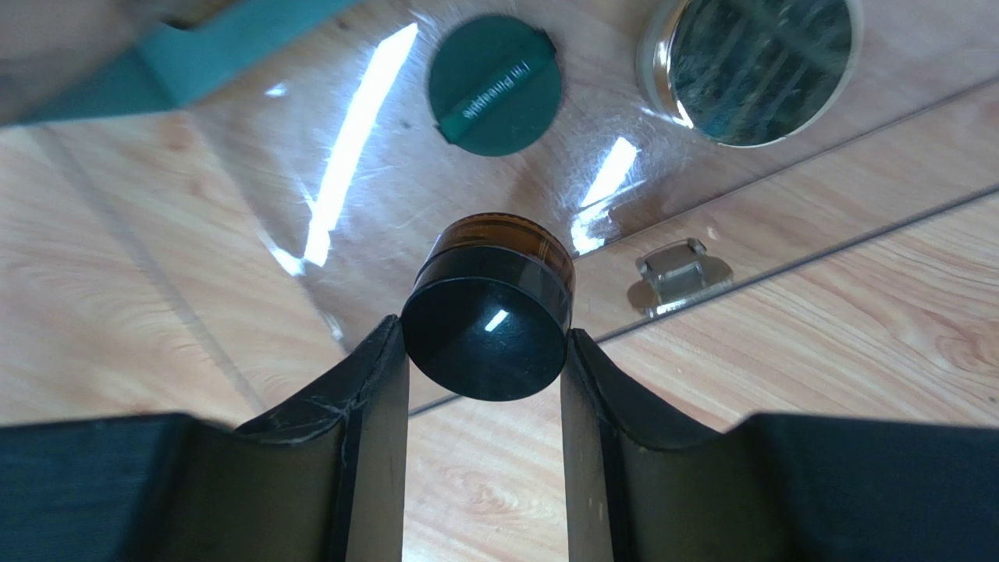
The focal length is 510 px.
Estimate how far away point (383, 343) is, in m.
0.123
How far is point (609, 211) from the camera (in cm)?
22.2
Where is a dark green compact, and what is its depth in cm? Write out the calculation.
Pixel: (493, 85)
Opposite edges: (427, 85), (562, 85)
Size in pixels = 562 - 427 = 135 px
Actual size: about 5.3 cm
Distance = focal length * actual size / size in pixels = 510 * 5.3 / 135 = 20.0 cm
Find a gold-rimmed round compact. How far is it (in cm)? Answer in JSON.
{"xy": [751, 65], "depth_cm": 15.0}
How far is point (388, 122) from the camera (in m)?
0.215
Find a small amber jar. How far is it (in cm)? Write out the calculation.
Pixel: (498, 252)
Opposite edges: (472, 398), (504, 213)
Size in pixels = sqrt((504 - 472)^2 + (398 - 213)^2) = 188 px
Actual size: about 5.2 cm
Distance = focal length * actual size / size in pixels = 510 * 5.2 / 188 = 14.1 cm
